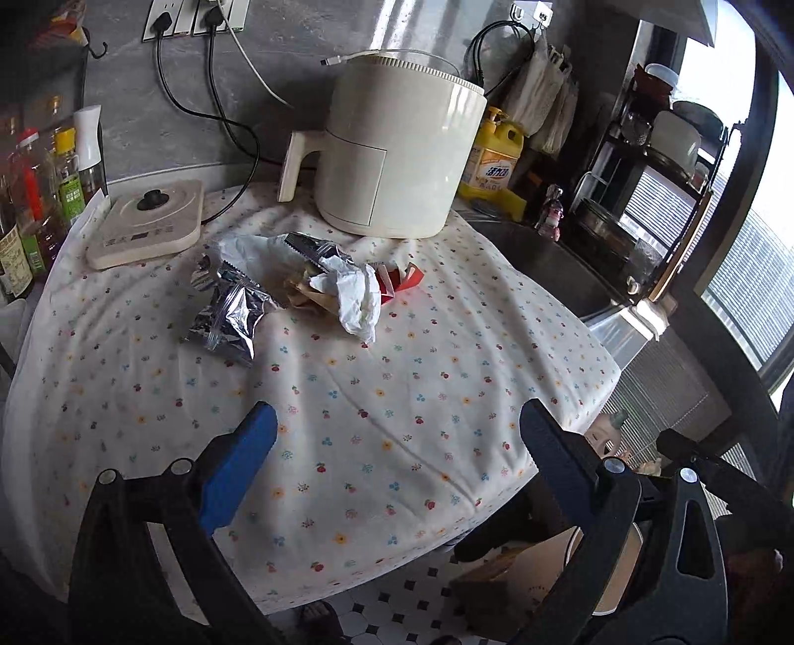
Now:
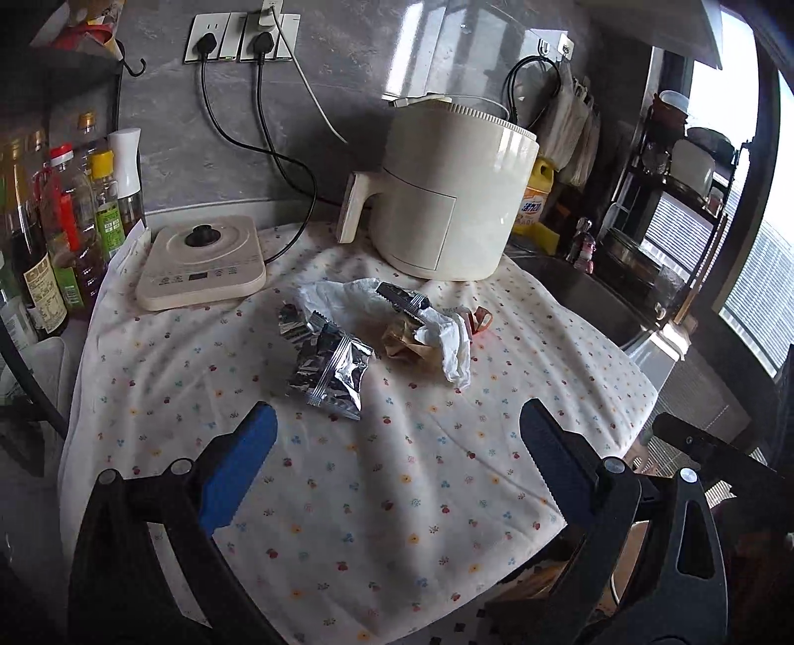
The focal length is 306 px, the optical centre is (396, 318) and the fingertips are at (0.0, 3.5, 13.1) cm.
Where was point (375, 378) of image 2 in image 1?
[276, 327]
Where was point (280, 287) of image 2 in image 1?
[209, 243]
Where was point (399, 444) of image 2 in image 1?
[282, 393]
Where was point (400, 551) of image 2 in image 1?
[263, 504]
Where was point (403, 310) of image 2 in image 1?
[308, 259]
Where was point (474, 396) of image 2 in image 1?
[382, 352]
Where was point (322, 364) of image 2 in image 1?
[216, 309]
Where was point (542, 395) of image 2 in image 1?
[467, 357]
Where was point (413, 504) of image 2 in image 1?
[283, 456]
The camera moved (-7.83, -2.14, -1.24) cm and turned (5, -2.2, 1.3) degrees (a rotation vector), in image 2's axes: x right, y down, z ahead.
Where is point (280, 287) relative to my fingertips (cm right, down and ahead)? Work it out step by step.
Same point in image 1: (209, 243)
Lens distortion: too large to triangulate
Depth by eye ≈ 34.3 cm
Right of the camera ≈ -13.7 cm
Down from the camera ≈ -3.6 cm
Offset = (right, down, depth) − fingertips = (-13.7, -3.6, 34.3) − (0.0, 3.5, 13.1) = (-13.7, -7.1, 21.2) cm
Is that point where the fingertips would close? no
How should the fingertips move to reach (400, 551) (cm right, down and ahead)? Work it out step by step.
Same point in image 1: (263, 504)
Lens distortion: too large to triangulate
Depth by eye ≈ 15.8 cm
Right of the camera ≈ 0.3 cm
Down from the camera ≈ 15.4 cm
Offset = (right, down, depth) − fingertips = (0.3, 15.4, 15.8) − (0.0, 3.5, 13.1) = (0.3, 11.9, 2.7) cm
Is that point where the fingertips would close? no
